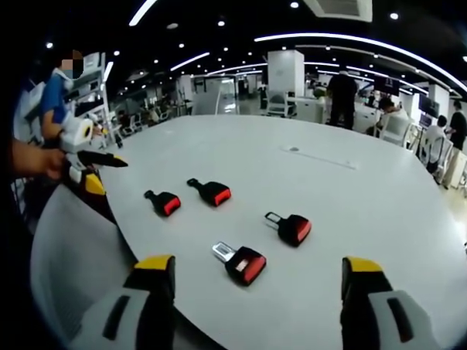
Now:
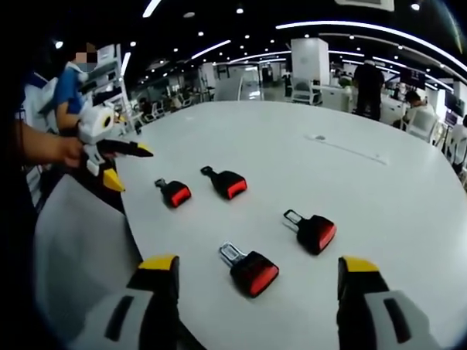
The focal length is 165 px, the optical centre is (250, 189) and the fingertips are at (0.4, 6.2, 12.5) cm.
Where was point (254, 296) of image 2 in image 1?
[247, 284]
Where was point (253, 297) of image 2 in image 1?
[246, 285]
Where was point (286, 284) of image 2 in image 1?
[272, 273]
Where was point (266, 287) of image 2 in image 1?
[257, 276]
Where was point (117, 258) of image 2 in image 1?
[113, 264]
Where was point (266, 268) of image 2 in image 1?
[255, 259]
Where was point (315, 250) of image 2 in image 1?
[295, 243]
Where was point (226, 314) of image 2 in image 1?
[223, 302]
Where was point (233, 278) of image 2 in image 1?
[226, 271]
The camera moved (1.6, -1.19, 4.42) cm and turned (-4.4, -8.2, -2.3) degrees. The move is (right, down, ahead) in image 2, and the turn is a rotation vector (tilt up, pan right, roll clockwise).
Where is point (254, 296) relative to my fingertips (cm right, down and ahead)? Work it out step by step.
In image 1: (247, 284)
Lens distortion: too large to triangulate
Depth ~ 17.2 cm
Right of the camera ~ 0.5 cm
Down from the camera ~ 13.1 cm
From the fingertips = (right, down, depth) - fingertips = (0.5, 13.1, 17.2) - (0.4, 6.2, 12.5) = (0.1, 6.9, 4.7) cm
Would the fingertips close on that exact spot? no
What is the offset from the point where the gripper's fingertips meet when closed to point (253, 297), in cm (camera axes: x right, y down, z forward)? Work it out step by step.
In image 1: (246, 285)
Lens distortion: too large to triangulate
Depth ~ 17.5 cm
Right of the camera ~ 0.3 cm
Down from the camera ~ 13.4 cm
From the fingertips = (right, down, depth) - fingertips = (0.3, 13.4, 17.5) - (0.4, 6.2, 12.5) = (-0.1, 7.2, 5.0) cm
Would the fingertips close on that exact spot? no
